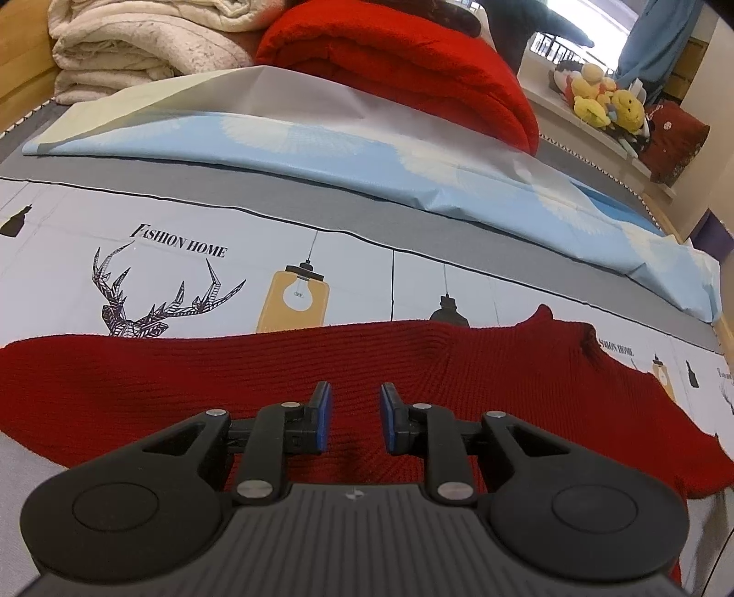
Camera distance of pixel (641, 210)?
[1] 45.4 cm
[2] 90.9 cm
2
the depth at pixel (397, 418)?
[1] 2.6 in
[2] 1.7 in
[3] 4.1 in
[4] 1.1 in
3
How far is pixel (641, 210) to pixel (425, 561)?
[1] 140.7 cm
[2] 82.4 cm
1
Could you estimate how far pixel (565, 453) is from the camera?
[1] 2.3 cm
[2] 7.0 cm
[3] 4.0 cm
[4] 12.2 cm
2
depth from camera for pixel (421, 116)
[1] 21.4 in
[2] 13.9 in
1
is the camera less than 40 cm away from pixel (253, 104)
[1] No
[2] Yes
1
